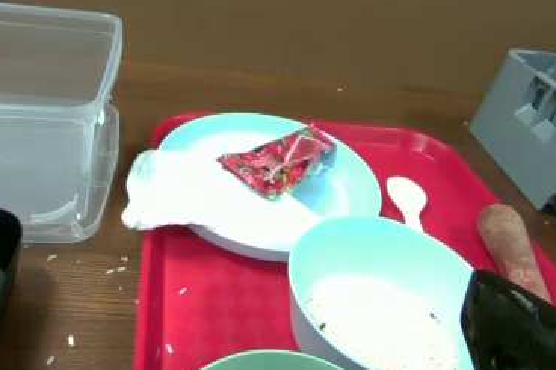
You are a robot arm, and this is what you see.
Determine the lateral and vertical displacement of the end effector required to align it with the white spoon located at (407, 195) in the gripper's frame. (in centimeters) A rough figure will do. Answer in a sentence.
To center the white spoon located at (407, 195) on the tool axis, the gripper moves 15 cm right and 17 cm down.
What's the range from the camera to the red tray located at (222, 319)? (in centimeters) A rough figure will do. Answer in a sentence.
The camera sees the red tray located at (222, 319) at a depth of 29 cm.
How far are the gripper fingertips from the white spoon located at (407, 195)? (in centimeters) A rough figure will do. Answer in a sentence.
The distance separating the white spoon located at (407, 195) from the fingertips is 36 cm.
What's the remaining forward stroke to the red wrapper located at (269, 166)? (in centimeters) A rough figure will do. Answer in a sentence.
Counting only the direction the gripper points, the red wrapper located at (269, 166) is ahead of the jaw tips by 26 cm.
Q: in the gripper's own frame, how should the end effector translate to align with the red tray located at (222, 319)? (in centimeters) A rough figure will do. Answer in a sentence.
The gripper is lined up with the red tray located at (222, 319) once it moves 0 cm left and 16 cm down.
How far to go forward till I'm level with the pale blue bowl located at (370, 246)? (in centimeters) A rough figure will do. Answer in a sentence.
To be level with the pale blue bowl located at (370, 246), the gripper must still advance 18 cm.
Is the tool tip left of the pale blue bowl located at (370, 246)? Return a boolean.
true
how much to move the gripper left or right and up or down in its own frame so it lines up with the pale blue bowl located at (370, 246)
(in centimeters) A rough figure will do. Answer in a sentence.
Aligning the claw with the pale blue bowl located at (370, 246) in gripper coordinates takes 9 cm right and 14 cm down.
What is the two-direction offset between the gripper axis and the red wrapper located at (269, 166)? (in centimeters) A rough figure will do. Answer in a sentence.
The in-plane displacement from the gripper axis to the red wrapper located at (269, 166) amounts to 3 cm right and 13 cm down.
